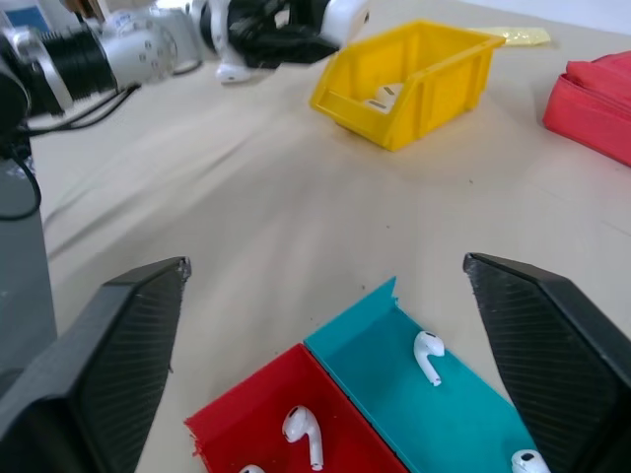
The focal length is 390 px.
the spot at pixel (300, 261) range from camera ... 30.6 cm
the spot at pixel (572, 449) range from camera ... 6.5 cm
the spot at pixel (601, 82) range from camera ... 36.7 cm
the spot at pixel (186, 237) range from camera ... 34.1 cm
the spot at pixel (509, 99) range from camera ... 46.8 cm
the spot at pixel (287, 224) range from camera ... 33.9 cm
